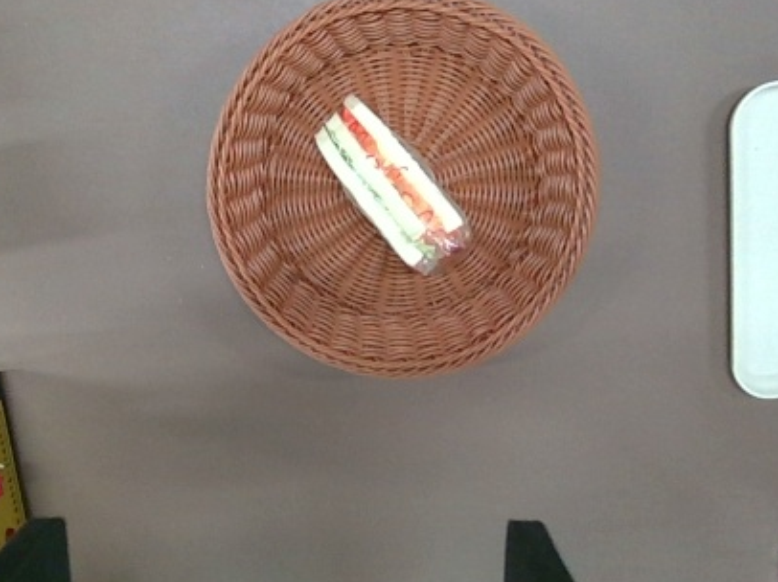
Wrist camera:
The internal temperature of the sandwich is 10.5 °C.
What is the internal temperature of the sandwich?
The internal temperature of the sandwich is 10.5 °C.

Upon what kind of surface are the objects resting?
A plain grey surface

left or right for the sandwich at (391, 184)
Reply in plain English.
To bring the tool in line with the sandwich at (391, 184), nudge it right.

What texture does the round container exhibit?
It has a woven wicker texture with strands radiating from its centre.

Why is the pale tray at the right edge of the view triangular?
The pale tray is not triangular; its visible part has straight sides and rounded corners.

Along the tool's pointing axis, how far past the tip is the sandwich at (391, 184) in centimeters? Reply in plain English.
The along-axis distance from the fingertips to the sandwich at (391, 184) works out to 36.7cm.

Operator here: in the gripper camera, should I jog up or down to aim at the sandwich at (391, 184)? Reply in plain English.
To point straight at the sandwich at (391, 184), the robot's hand shifts in its camera picture up.

